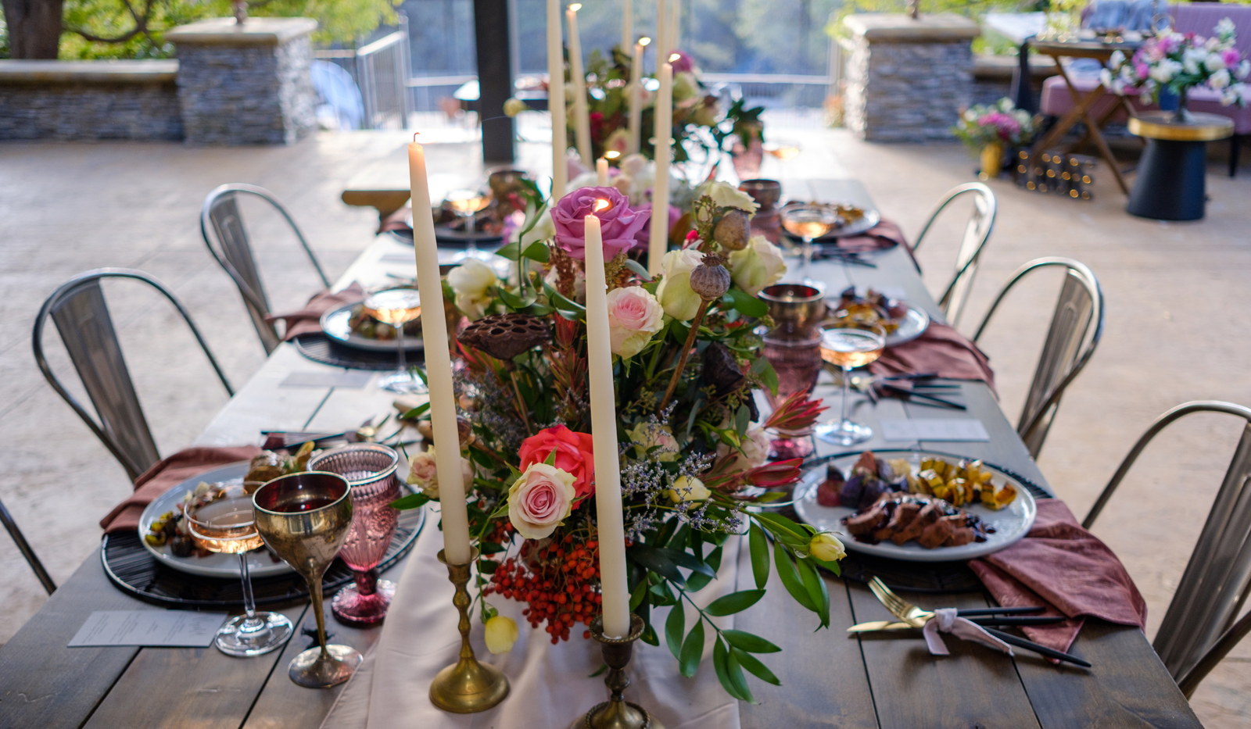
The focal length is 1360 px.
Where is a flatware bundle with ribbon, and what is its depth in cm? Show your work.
Pixel: (962, 625)
Endpoints: (852, 625), (1090, 666)
Apparent size = √((1090 - 852)² + (666 - 625)²) = 242 px
Real size ≈ 22.5 cm
Depth = focal length · real size / apparent size = 1360 · 22.5 / 242 = 126.4 cm
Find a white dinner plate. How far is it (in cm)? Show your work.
Pixel: (912, 550)
Endpoints: (797, 500), (1032, 525)
Apparent size = √((1032 - 797)² + (525 - 500)²) = 236 px
Real size ≈ 24.8 cm
Depth = focal length · real size / apparent size = 1360 · 24.8 / 236 = 142.9 cm
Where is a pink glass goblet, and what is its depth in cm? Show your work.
Pixel: (366, 527)
Endpoints: (364, 443), (366, 624)
Apparent size = √((366 - 364)² + (624 - 443)²) = 181 px
Real size ≈ 17.1 cm
Depth = focal length · real size / apparent size = 1360 · 17.1 / 181 = 128.5 cm
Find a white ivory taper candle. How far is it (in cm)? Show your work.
Pixel: (604, 444)
Endpoints: (593, 216), (616, 635)
Apparent size = √((616 - 593)² + (635 - 216)²) = 420 px
Real size ≈ 28.4 cm
Depth = focal length · real size / apparent size = 1360 · 28.4 / 420 = 92.0 cm
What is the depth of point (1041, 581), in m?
1.303
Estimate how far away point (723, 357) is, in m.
1.110
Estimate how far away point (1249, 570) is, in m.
1.397
